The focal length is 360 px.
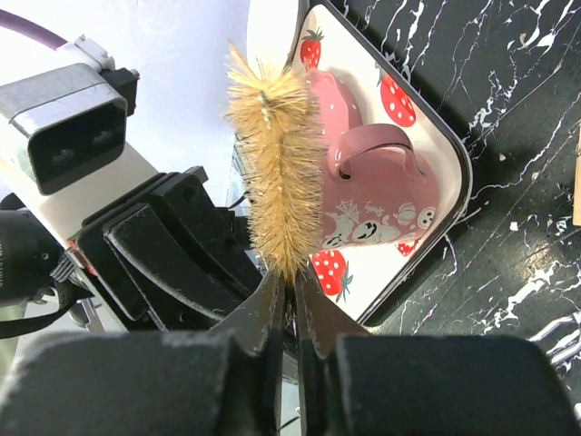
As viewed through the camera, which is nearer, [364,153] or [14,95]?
[14,95]

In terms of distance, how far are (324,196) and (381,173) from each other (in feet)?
0.179

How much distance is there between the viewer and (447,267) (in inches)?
11.69

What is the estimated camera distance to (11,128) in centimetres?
12.4

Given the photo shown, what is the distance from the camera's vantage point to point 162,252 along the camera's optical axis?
15.8cm

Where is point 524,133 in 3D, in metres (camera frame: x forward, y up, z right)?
(0.233, 0.059, 0.152)

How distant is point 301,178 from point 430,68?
24.8cm

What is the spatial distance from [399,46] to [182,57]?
50.1cm

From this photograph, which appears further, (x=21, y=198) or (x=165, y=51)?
(x=165, y=51)

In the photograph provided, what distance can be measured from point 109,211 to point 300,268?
3.88 inches

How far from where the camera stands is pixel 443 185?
0.931 ft

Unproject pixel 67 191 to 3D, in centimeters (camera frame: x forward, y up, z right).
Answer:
(16.0, 1.4, -10.3)

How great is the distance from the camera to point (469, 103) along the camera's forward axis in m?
0.270

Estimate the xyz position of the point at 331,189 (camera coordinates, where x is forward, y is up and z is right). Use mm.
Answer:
(245, 22, 26)

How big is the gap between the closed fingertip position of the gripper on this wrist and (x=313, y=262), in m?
0.336

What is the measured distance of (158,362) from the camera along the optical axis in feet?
0.106

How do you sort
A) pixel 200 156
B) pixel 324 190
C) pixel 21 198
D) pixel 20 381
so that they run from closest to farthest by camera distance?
pixel 20 381, pixel 21 198, pixel 324 190, pixel 200 156

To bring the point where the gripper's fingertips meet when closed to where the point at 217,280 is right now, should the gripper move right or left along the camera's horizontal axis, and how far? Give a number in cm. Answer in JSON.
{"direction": "left", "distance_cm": 3.5}

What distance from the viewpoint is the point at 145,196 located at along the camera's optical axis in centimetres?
16.7

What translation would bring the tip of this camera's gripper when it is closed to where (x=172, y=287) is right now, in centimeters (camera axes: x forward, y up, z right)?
(0.7, -0.9, -5.2)

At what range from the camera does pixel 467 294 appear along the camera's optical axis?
0.280m

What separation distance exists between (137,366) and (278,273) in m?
0.093

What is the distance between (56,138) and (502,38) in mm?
276

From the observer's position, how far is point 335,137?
0.423m

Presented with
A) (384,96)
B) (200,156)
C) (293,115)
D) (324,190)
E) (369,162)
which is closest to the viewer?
(293,115)

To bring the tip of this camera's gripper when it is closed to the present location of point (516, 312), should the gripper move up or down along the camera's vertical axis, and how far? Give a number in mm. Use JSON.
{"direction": "down", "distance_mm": 43}

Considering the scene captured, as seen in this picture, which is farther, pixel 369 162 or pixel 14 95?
pixel 369 162
